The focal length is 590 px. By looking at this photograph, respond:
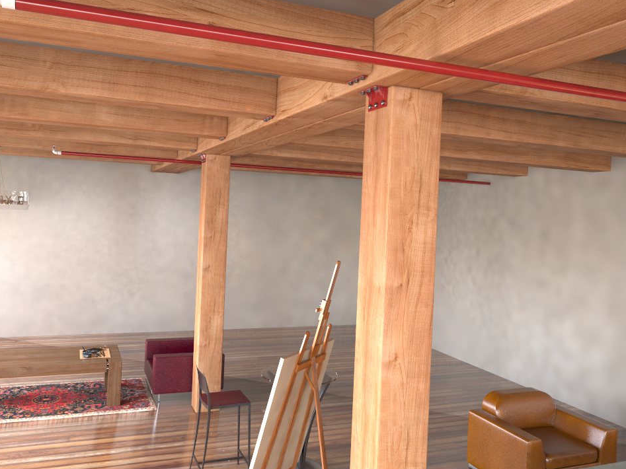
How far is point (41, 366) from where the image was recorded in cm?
678

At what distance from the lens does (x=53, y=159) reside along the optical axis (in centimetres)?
1056

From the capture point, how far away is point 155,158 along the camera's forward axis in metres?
7.52

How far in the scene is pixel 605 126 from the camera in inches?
210

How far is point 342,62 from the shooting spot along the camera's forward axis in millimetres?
2731

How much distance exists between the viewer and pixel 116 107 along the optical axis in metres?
5.13

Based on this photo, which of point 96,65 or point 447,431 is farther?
point 447,431

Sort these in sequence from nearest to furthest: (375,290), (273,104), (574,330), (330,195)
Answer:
(375,290)
(273,104)
(574,330)
(330,195)

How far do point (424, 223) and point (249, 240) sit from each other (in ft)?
30.4

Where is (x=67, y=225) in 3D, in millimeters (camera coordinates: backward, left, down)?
(-10704, 4491, -165)

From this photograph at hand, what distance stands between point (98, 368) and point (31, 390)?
4.08 ft

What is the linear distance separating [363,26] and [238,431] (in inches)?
165

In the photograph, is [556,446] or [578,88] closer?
[578,88]

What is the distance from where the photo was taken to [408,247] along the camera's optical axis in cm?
292

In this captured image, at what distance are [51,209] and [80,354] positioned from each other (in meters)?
4.22

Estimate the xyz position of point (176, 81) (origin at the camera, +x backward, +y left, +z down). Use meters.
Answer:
(-3.88, 0.91, -1.02)

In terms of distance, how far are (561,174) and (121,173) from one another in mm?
7645

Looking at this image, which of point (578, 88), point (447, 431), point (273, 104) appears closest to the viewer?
point (578, 88)

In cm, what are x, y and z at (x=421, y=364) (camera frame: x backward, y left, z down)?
(-298, -55, 66)

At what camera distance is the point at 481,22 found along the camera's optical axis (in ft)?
6.68

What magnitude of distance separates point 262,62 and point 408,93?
0.74 meters

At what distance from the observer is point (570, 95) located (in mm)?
3264
